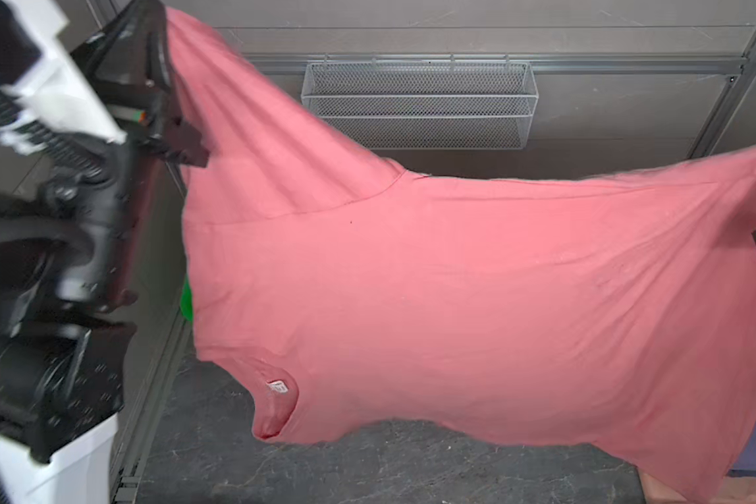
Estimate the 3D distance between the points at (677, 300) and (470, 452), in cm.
49.3
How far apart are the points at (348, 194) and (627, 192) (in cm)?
24.7
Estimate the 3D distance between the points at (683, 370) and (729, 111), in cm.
68.7
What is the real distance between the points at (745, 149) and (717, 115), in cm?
69.8
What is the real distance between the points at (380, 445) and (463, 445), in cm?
15.0
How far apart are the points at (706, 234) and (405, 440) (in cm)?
61.4
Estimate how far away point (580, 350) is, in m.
0.543
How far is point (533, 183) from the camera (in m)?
0.416
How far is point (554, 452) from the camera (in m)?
0.869
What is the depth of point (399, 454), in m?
0.858
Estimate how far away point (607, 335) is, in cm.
53.9
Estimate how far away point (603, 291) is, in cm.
49.4
